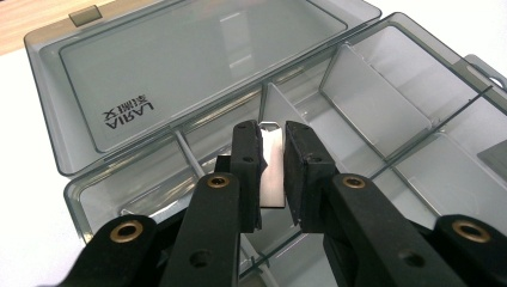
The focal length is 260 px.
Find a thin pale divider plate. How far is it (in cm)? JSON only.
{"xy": [273, 176], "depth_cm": 9.8}
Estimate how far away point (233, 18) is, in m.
0.201
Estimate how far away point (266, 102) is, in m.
0.134
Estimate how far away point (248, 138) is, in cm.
9.3
